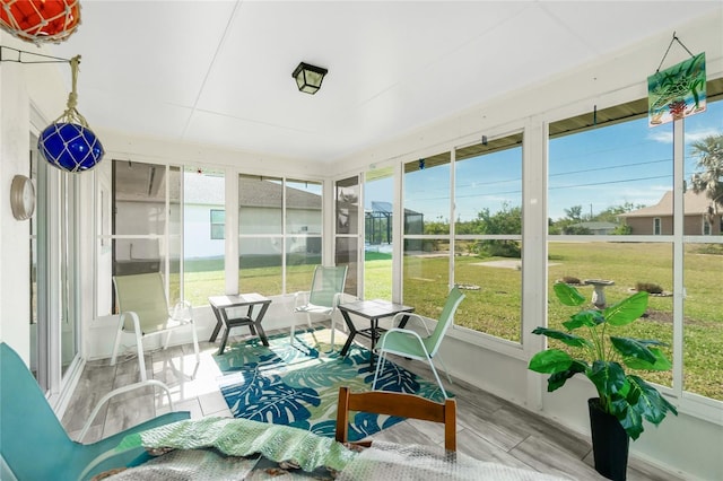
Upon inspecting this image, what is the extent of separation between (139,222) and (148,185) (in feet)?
1.66

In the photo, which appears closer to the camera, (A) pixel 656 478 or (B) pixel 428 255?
(A) pixel 656 478

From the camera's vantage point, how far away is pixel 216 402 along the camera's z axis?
276cm

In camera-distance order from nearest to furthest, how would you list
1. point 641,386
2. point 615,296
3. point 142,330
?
point 641,386 → point 615,296 → point 142,330

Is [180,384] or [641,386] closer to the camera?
[641,386]

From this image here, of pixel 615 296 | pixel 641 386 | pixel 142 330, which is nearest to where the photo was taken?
pixel 641 386

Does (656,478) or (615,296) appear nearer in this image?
(656,478)

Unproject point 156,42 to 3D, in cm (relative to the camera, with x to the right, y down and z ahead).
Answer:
(-134, -130, 205)

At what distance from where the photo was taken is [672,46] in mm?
1981

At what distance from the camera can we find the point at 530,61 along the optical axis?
2314 millimetres

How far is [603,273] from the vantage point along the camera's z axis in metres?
2.94

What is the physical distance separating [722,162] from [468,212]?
73.0 inches

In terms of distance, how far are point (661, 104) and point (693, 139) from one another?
29 centimetres

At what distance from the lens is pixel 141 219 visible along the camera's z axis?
4.08 m

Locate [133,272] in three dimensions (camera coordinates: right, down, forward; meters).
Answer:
(-2.93, 0.41, 4.04)

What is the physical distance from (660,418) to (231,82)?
362 centimetres

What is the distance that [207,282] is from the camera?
456 cm

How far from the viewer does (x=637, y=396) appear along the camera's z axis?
5.77 feet

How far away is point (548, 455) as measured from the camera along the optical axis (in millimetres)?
2096

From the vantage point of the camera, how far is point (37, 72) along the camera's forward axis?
2.05 m

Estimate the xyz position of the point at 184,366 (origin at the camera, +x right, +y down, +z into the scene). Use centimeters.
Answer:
(-197, 141, 351)

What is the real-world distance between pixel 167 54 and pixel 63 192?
187cm

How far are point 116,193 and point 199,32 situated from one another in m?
2.98
